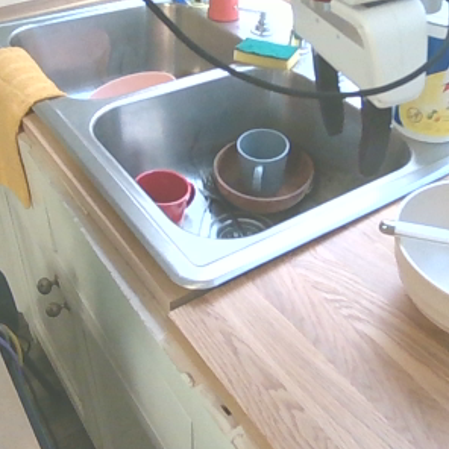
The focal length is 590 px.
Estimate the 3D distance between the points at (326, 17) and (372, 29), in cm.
9.7
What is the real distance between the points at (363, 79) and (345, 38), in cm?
4.1
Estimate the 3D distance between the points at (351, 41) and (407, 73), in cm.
5.8
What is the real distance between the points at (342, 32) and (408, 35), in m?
0.072
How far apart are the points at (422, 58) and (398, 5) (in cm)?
4.4
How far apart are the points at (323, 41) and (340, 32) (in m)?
0.043
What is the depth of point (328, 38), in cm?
52.6
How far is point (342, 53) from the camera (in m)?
0.504
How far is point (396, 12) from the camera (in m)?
0.427
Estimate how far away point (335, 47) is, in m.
0.514
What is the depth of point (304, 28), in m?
0.581
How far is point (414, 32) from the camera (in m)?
0.432
